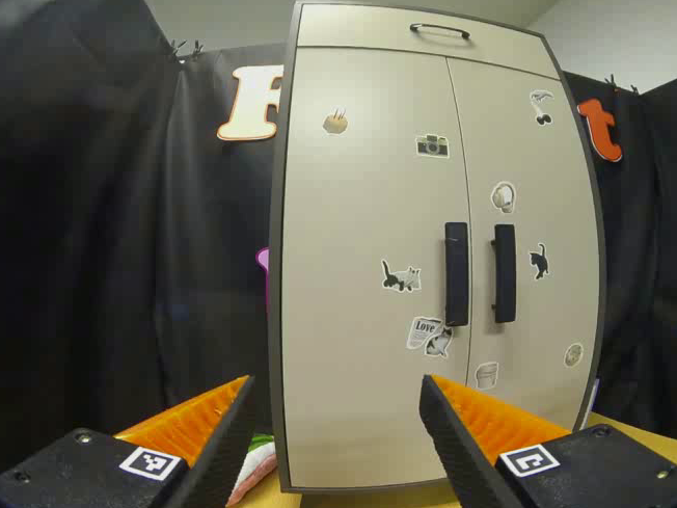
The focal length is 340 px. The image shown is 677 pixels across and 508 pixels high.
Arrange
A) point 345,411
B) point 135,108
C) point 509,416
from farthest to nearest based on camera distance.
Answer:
1. point 135,108
2. point 345,411
3. point 509,416

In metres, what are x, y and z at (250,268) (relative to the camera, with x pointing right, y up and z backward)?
(-0.209, -0.041, -0.772)

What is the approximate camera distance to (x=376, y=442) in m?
0.387

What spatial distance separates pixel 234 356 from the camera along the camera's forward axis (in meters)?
0.769

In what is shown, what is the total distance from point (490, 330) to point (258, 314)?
545 mm

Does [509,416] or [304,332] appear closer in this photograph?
[509,416]

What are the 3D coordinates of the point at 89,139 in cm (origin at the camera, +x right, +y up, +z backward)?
(-47.7, 23.8, -46.7)

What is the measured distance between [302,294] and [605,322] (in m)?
0.887

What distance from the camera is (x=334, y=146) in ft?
1.330

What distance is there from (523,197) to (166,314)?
83.0cm

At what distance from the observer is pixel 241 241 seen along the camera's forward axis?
77.2cm

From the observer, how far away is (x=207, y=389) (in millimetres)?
764

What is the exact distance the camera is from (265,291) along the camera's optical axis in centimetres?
77.3

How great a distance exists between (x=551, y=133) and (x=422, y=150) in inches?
9.69

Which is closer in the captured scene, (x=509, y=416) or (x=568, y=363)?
(x=509, y=416)

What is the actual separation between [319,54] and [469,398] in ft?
1.695

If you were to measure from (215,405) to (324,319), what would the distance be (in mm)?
278

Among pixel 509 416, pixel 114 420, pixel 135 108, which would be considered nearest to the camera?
pixel 509 416

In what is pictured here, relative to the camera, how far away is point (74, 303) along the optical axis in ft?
1.481

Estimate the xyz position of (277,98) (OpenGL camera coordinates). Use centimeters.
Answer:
(-16.2, 46.6, -77.9)

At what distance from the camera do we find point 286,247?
15.41 inches

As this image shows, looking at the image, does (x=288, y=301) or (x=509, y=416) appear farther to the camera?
(x=288, y=301)

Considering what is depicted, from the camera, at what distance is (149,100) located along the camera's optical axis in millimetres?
674
